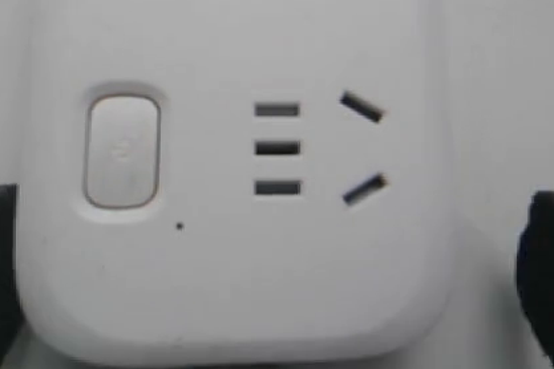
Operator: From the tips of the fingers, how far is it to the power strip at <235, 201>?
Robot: 32 millimetres
